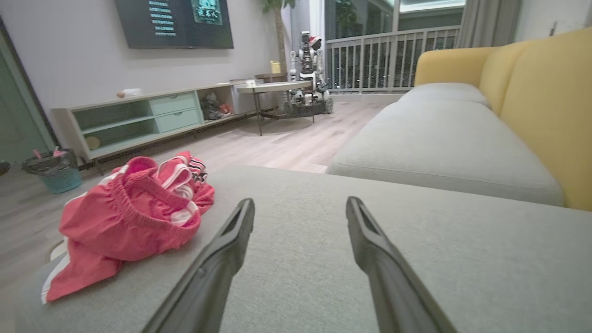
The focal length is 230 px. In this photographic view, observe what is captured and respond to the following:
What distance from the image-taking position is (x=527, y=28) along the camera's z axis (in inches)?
80.08

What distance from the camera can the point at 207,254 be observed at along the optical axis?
0.078 m

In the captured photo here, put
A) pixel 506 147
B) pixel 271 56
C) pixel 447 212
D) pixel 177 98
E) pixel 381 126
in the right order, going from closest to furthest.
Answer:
pixel 447 212, pixel 506 147, pixel 381 126, pixel 177 98, pixel 271 56

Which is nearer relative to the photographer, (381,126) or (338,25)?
(381,126)

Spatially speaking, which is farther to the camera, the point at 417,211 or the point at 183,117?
the point at 183,117

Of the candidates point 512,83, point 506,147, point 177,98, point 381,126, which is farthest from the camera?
point 177,98

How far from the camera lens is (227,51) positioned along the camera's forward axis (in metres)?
2.850

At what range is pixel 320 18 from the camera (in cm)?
370.2

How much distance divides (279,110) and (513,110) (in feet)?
9.432

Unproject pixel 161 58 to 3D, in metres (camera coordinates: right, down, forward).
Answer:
(-1.328, -1.246, 2.208)

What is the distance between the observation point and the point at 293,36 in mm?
3847

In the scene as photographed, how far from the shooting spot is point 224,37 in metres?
2.702

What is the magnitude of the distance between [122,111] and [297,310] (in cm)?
234.7

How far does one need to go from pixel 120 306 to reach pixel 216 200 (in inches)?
8.60

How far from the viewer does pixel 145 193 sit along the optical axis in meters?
0.321

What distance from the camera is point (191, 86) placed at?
252.6 cm

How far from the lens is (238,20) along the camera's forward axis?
2902 millimetres

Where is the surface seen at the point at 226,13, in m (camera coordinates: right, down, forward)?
(-0.827, -2.049, 2.663)

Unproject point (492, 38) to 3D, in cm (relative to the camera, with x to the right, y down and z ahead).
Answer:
(239.5, -179.5, 265.1)

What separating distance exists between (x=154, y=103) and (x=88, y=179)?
0.791 m

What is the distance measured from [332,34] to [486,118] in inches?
149.02

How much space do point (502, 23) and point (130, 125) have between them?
4.177 m

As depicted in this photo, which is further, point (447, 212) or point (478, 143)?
point (478, 143)
